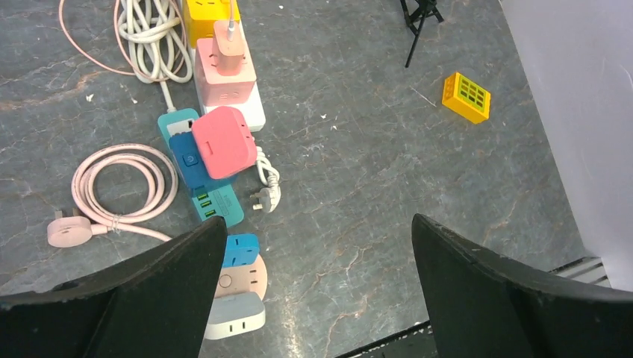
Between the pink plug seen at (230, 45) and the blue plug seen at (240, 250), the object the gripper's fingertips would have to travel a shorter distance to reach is the blue plug.
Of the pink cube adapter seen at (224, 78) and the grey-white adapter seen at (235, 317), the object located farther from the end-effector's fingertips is the pink cube adapter.
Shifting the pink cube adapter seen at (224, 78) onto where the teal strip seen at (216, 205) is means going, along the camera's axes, 0.6 in to the left, 5.8 in down and 0.8 in forward.
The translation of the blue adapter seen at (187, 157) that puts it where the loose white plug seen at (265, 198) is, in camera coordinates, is 2.5 in to the right, 1.8 in down and 3.9 in forward.
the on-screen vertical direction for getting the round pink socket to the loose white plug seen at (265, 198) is up
